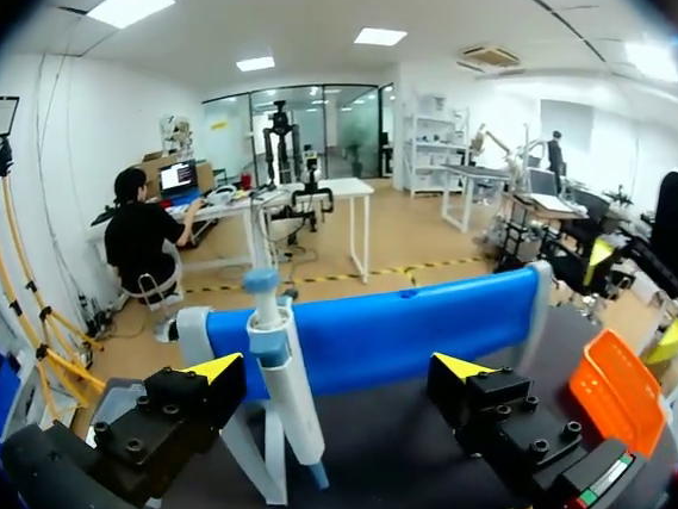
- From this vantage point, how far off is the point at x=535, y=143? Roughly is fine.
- 2.24 m.
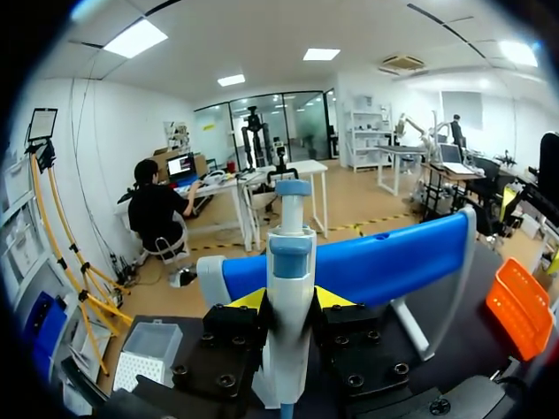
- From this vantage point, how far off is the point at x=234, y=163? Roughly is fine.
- 5.49 m.
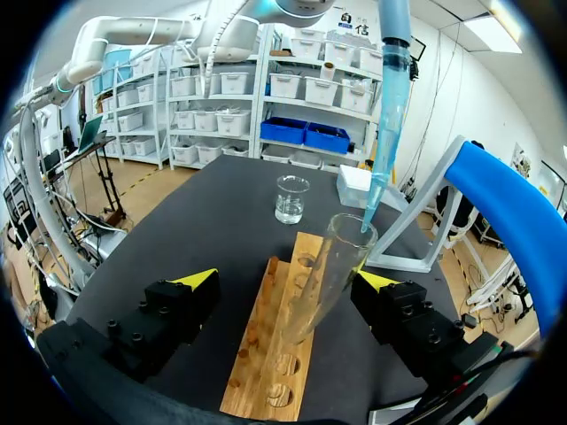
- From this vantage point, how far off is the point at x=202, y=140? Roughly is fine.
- 2.16 m.
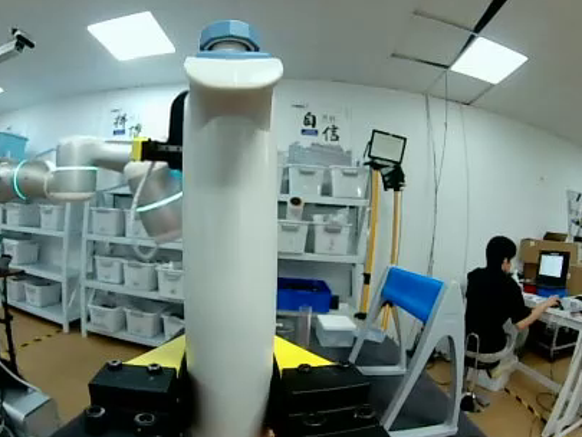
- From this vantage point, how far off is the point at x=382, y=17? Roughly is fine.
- 1.77 m.
